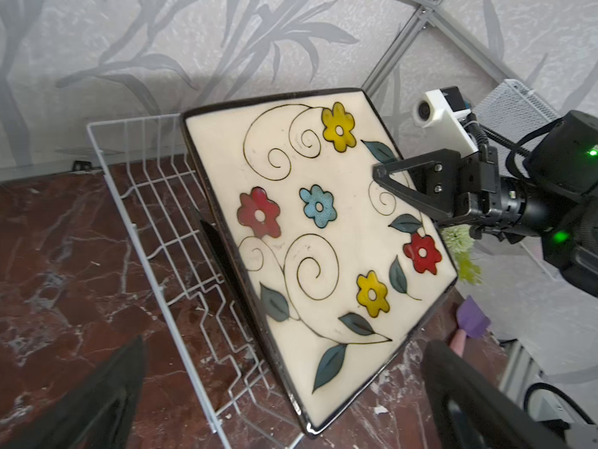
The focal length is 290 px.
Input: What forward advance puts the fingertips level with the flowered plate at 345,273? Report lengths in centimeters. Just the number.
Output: 11.0
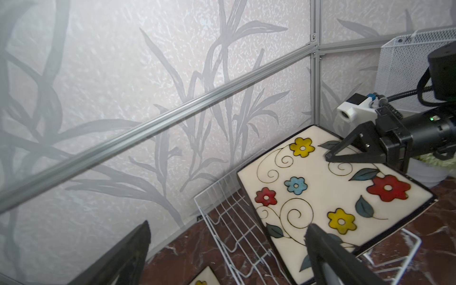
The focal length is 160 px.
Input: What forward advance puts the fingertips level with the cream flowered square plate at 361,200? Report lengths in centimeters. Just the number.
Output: 10.6
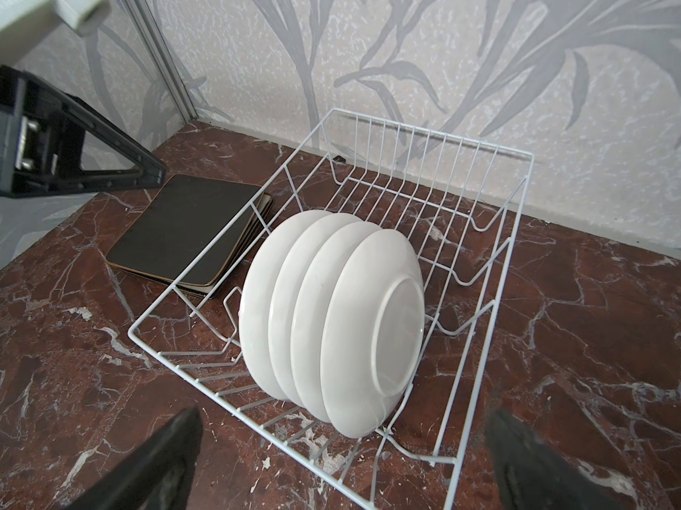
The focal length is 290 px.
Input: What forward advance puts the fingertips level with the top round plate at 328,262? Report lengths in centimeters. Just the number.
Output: 16.3
